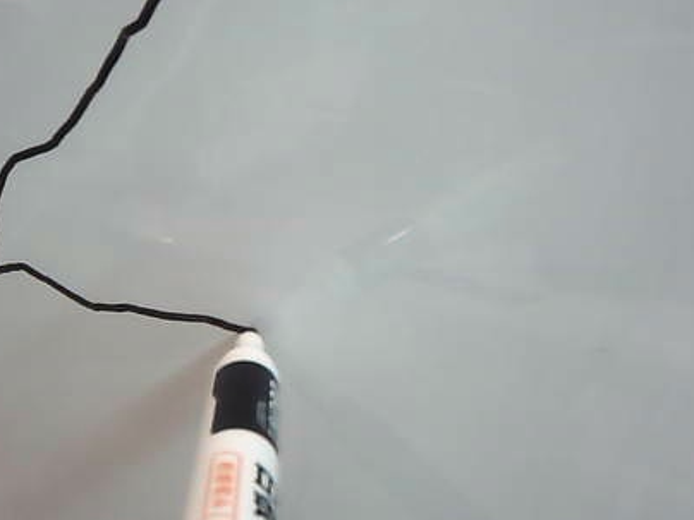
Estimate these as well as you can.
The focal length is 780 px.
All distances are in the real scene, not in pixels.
How far off is point (310, 126) from point (610, 55)?
6.1 cm
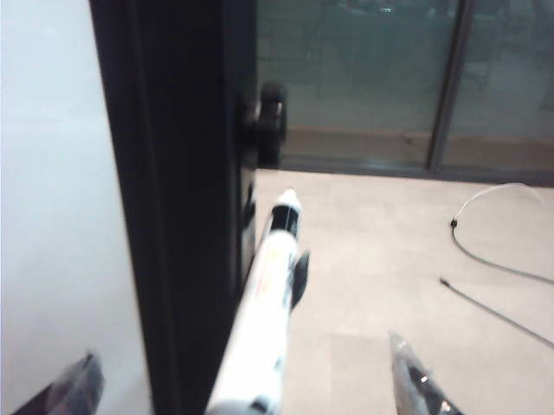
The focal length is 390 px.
How far off is point (447, 139) from point (108, 292)?
222.2 cm
